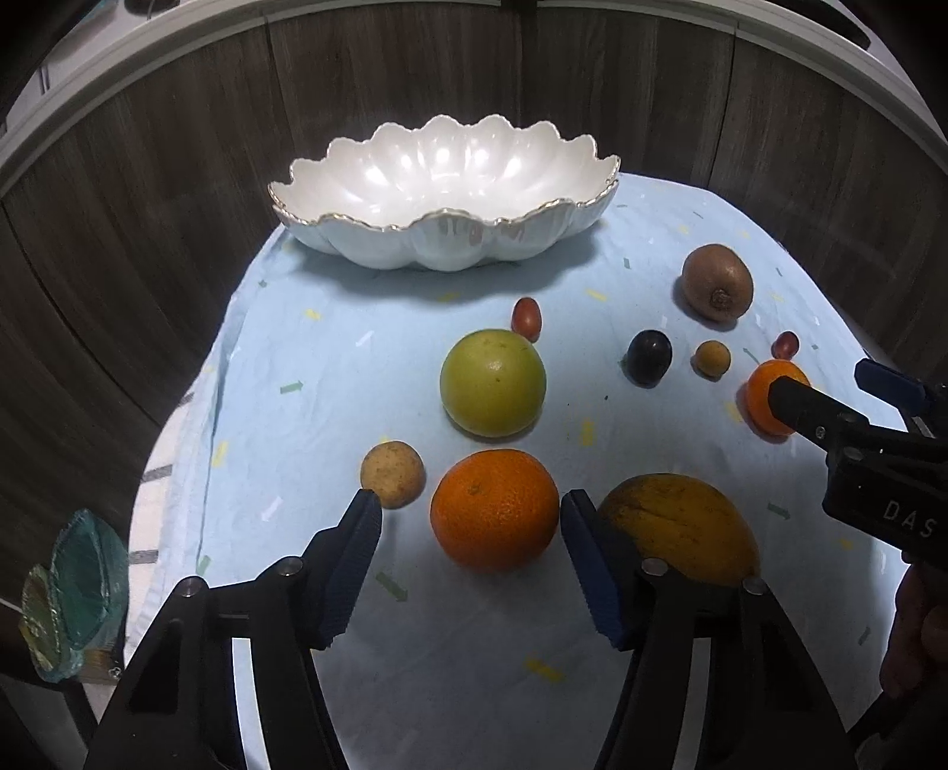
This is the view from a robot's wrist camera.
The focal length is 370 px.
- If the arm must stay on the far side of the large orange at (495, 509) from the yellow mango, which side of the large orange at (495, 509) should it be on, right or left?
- left
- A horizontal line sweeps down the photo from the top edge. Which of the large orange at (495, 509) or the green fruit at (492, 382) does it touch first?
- the green fruit
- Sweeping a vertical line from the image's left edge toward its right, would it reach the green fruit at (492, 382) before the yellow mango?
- yes
